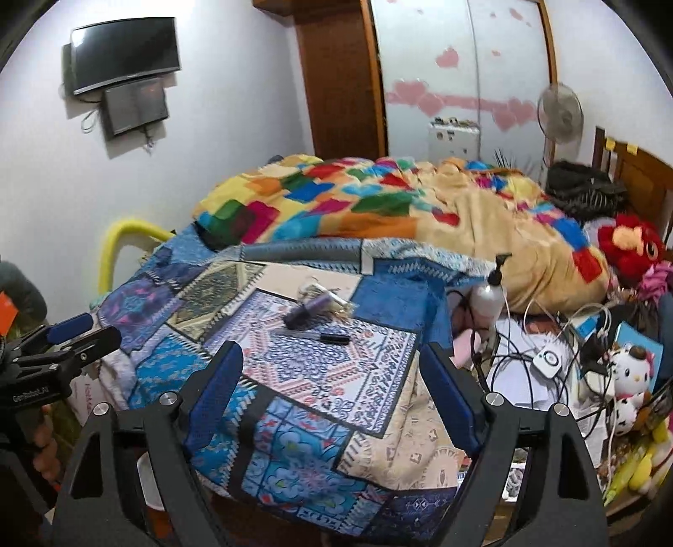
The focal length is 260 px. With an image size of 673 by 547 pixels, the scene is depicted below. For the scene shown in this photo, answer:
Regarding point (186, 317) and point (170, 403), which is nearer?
point (170, 403)

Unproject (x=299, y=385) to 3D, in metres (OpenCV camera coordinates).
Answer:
(-0.040, 0.148, 0.337)

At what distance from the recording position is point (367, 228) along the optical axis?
58.5 cm

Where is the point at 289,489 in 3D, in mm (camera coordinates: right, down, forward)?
(-52, 284, 263)

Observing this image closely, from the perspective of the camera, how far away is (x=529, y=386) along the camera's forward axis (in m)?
0.334

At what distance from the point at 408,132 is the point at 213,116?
4.871ft

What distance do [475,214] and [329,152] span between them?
2532 millimetres

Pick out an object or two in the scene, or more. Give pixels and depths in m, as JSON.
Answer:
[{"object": "tube", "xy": [307, 312], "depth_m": 0.404}, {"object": "wrapper", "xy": [326, 295], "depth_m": 0.410}, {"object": "pump bottle", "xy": [490, 295], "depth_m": 0.391}, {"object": "pen", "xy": [316, 335], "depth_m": 0.402}]

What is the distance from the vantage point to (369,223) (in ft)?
1.928

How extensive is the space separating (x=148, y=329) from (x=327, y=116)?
2.775 m

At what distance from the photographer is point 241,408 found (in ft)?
1.031

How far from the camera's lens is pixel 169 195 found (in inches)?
50.69

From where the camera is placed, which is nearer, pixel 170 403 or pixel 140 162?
pixel 170 403

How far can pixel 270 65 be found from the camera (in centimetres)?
182.4

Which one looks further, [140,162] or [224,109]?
[224,109]

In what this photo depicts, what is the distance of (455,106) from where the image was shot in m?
1.499

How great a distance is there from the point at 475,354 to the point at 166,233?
148.2cm

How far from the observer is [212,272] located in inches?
23.69
